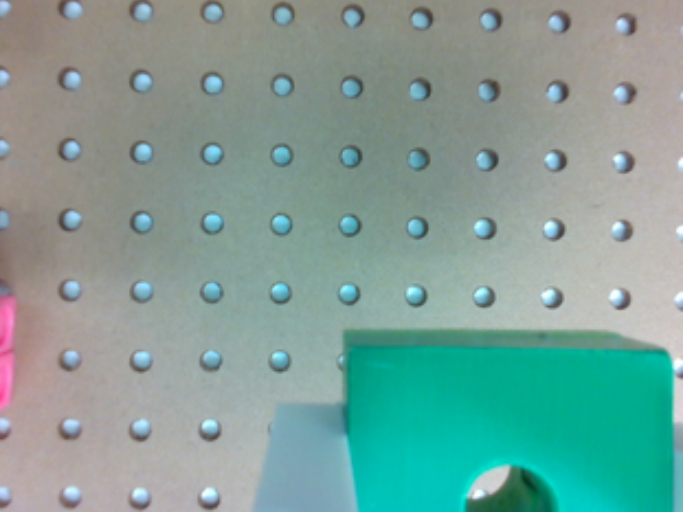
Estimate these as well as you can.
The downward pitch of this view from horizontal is 86°.
